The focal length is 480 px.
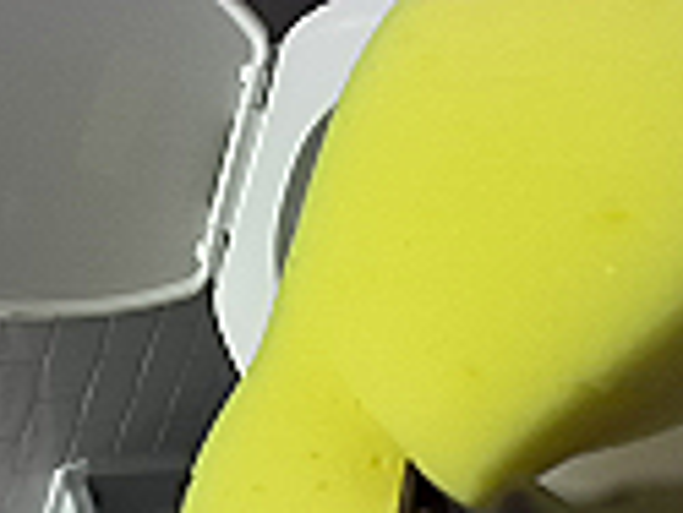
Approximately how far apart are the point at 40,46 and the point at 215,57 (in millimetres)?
144

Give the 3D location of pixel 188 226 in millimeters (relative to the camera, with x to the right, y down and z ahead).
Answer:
(-158, -31, 505)

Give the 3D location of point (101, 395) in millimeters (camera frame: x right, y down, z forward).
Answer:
(-432, 252, 883)

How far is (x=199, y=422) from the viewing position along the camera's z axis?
105.9 centimetres

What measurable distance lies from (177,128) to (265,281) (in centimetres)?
17.5

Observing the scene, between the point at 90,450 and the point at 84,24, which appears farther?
the point at 90,450

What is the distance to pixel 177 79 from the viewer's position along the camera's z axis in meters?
0.468

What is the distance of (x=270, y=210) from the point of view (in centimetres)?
46.6

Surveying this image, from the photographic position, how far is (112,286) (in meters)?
0.487

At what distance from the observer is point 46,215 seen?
1.477 feet

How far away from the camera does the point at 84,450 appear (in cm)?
91.8

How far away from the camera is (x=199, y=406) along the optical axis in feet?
3.403

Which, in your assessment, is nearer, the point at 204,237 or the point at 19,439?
the point at 204,237

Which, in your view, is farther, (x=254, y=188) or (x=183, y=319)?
(x=183, y=319)

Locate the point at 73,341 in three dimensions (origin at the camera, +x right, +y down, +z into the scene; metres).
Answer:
(-0.436, 0.139, 0.803)

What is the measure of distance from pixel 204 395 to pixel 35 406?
1.012 feet

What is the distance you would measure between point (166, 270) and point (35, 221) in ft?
0.399

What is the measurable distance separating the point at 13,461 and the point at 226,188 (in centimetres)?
71.0

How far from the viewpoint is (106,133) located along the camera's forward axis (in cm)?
45.6

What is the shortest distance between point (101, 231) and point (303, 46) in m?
0.262

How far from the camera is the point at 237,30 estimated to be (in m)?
0.474
